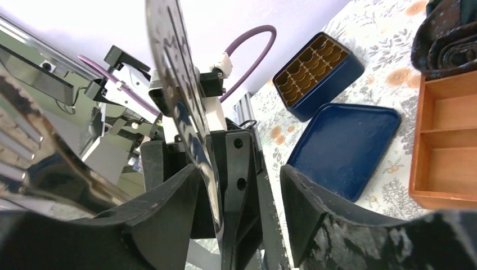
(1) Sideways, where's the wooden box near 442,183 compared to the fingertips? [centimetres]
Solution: The horizontal offset in the image from the tool tip to the wooden box near 442,183 is 26.2 centimetres to the right.
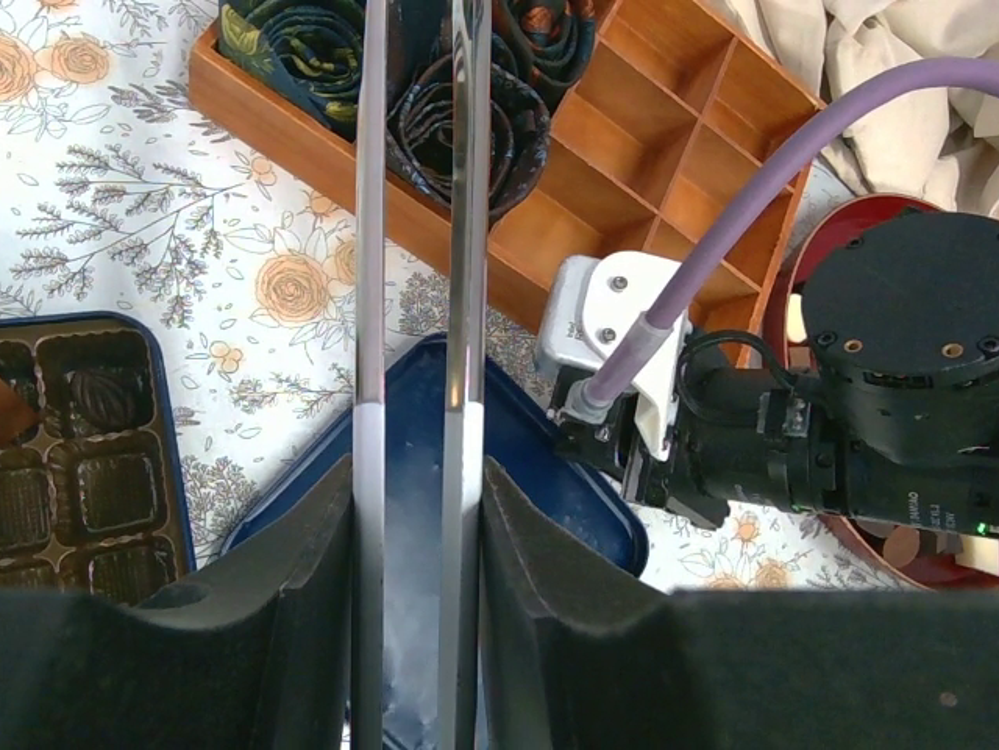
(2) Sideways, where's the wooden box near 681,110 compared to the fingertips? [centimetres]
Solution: The horizontal offset in the image from the tool tip to the wooden box near 681,110 is 16.3 centimetres to the right.
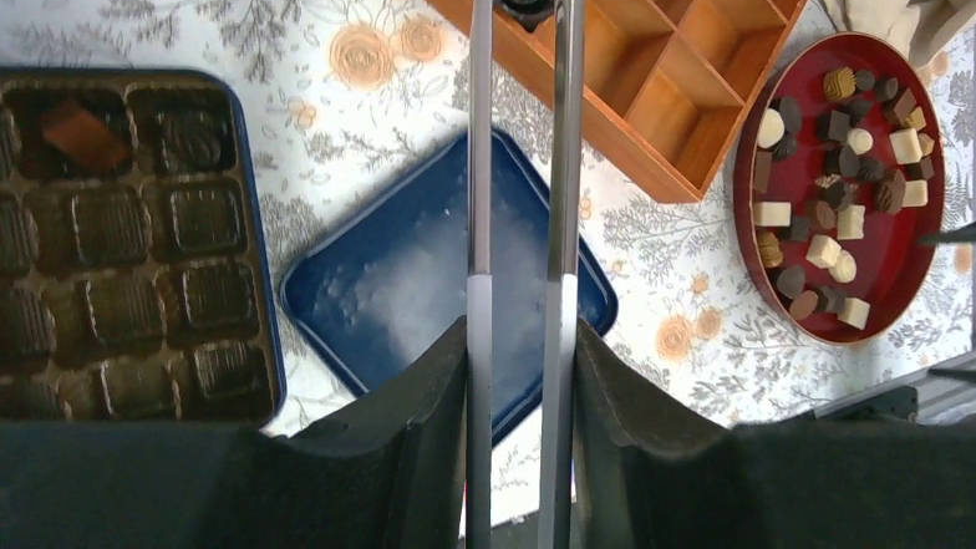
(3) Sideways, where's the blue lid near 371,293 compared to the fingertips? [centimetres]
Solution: The horizontal offset in the image from the tool tip to the blue lid near 371,293 is 10.0 centimetres to the left.
